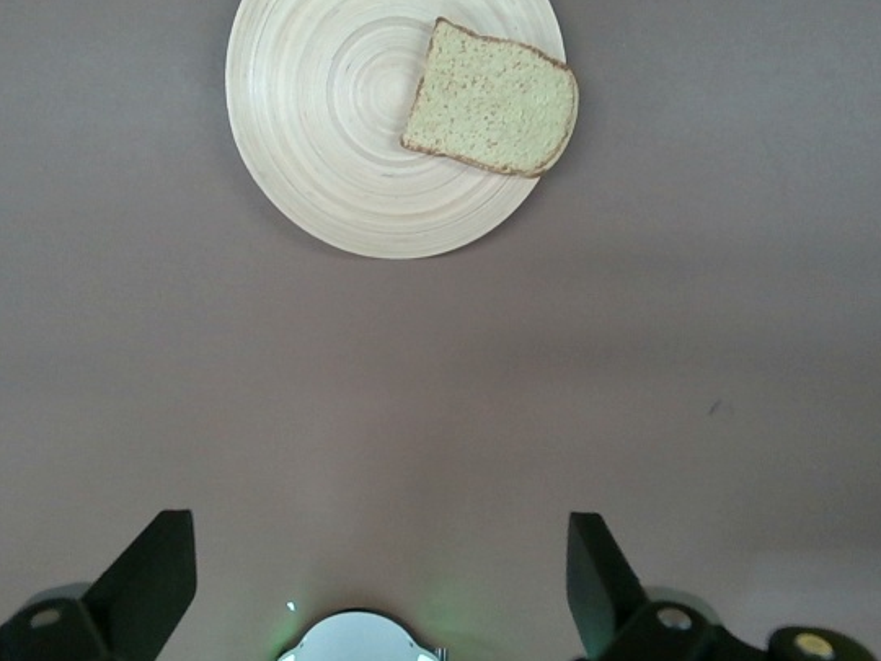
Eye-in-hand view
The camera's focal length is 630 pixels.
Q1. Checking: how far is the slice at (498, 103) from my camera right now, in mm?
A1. 552 millimetres.

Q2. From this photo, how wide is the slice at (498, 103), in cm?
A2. 14.2 centimetres.

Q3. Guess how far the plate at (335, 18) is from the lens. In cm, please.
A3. 56.4 centimetres.

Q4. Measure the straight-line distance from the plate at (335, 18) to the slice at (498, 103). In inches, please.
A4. 6.5 inches.

